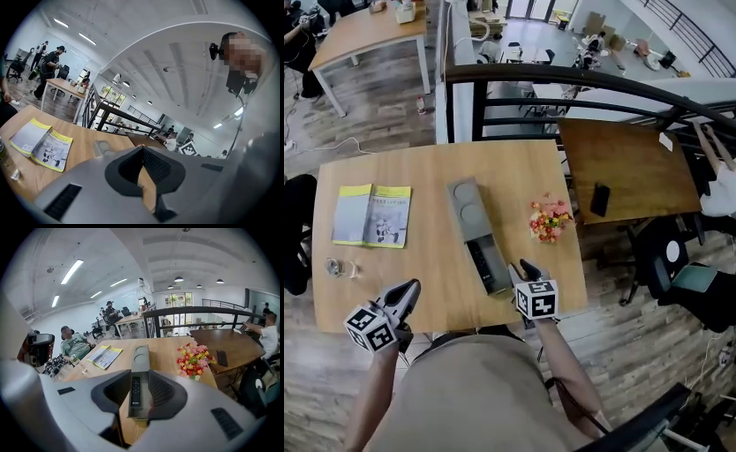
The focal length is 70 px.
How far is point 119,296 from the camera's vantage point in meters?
4.58

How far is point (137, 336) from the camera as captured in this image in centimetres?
257.3

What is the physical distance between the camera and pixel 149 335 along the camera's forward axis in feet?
3.26

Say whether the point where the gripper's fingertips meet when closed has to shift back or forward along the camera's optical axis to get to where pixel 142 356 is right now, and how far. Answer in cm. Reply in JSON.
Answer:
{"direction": "forward", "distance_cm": 32.4}

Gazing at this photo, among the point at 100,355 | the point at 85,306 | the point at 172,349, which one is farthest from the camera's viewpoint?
the point at 85,306

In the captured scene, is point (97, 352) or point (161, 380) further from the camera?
point (97, 352)

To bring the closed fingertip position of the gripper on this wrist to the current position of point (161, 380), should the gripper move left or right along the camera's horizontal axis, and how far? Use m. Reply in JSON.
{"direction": "right", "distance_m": 0.033}

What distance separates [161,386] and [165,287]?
682.6 cm

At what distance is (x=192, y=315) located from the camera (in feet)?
15.29

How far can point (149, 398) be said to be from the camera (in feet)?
0.79

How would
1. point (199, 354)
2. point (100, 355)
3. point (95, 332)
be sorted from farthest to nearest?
point (95, 332) > point (100, 355) > point (199, 354)

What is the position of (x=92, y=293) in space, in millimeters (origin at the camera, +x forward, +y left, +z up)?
(4145, 4005, 3775)

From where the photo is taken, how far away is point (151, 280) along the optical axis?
96.96 inches

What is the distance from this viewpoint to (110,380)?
0.204 feet

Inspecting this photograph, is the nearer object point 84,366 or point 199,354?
point 199,354

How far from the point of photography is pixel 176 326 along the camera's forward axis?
0.82m

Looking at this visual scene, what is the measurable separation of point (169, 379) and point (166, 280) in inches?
262.24

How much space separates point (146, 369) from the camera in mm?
330

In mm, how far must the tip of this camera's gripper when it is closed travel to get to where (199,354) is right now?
254

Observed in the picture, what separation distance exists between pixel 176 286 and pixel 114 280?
191.89 inches

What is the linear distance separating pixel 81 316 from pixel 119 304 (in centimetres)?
328.9

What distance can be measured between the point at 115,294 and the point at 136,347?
5683mm

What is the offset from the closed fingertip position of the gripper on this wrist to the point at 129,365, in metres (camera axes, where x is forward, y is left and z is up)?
(0.354, 0.072, -0.147)

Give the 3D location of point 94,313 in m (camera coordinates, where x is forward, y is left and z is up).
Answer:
(5.179, 4.290, 2.363)

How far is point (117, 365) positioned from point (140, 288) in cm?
533.7

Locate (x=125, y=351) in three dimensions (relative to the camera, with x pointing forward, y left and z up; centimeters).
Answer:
(62.2, 14.1, -12.3)

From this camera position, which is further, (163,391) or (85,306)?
(85,306)
